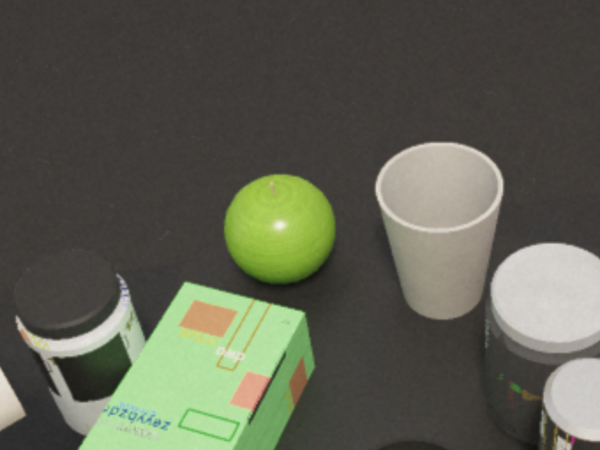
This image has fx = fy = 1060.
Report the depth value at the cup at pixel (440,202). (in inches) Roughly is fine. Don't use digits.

Thirty-one inches.

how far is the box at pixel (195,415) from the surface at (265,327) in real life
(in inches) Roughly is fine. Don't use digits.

Three inches.

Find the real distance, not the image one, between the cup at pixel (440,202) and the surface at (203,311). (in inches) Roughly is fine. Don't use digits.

Seven inches.

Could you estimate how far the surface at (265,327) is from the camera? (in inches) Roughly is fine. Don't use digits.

Twenty-eight inches.

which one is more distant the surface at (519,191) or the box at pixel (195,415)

The surface at (519,191).

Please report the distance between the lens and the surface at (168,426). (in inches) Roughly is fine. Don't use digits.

Twenty-six inches.

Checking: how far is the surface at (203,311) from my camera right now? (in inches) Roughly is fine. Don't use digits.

Twenty-nine inches.

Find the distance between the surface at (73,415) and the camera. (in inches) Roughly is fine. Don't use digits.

Twenty-nine inches.

